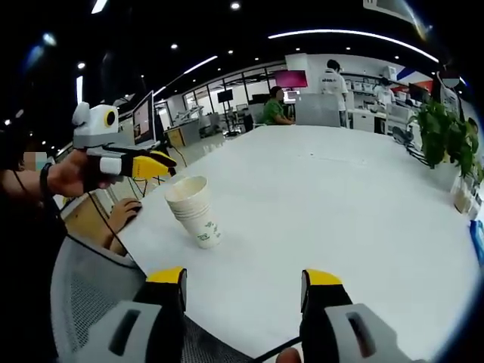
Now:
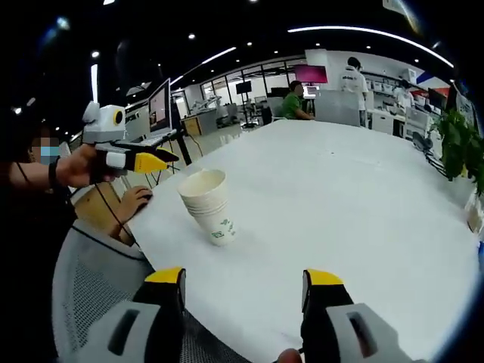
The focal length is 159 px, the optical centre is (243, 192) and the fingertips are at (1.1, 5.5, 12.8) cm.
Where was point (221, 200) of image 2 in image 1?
[204, 204]
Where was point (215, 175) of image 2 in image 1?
[197, 181]
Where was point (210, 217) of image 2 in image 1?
[195, 220]
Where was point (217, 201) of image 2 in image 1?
[200, 205]
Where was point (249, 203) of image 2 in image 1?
[233, 207]
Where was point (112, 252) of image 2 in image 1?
[106, 261]
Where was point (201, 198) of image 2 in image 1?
[185, 202]
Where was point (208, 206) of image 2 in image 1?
[192, 209]
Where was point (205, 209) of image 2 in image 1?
[189, 212]
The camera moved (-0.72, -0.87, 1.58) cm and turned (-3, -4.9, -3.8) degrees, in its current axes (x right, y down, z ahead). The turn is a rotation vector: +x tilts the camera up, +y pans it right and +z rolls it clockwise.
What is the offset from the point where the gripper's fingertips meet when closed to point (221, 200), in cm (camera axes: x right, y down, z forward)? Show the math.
Match in image 1: (204, 204)
Lens distortion: small
With the camera's turn undone = (204, 204) rotated by (3, 4.9, 3.8) degrees = (218, 193)
Disparity in y = 193 − 200 = -7 px, too small to triangulate
Depth by eye ≈ 21.9 cm
Right of the camera = (x − centre x) × depth ÷ focal length = (221 − 243) × 21.9 ÷ 159 = -3.0 cm
Down from the camera = (y − centre y) × depth ÷ focal length = (200 − 192) × 21.9 ÷ 159 = 1.1 cm
Offset = (right, down, depth) − fingertips = (-3.0, 1.1, 21.9) − (1.1, 5.5, 12.8) = (-4.1, -4.4, 9.1) cm
Between the fingers? no
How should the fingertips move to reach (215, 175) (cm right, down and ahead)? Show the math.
Match in image 1: (197, 181)
Lens distortion: small
With the camera's turn undone = (197, 181) rotated by (3, 4.9, 3.8) degrees = (212, 170)
Disparity in y = 170 − 175 = -5 px, too small to triangulate
Depth by eye ≈ 24.9 cm
Right of the camera = (x − centre x) × depth ÷ focal length = (215 − 243) × 24.9 ÷ 159 = -4.4 cm
Down from the camera = (y − centre y) × depth ÷ focal length = (175 − 192) × 24.9 ÷ 159 = -2.7 cm
Offset = (right, down, depth) − fingertips = (-4.4, -2.7, 24.9) − (1.1, 5.5, 12.8) = (-5.5, -8.2, 12.1) cm
Between the fingers? no
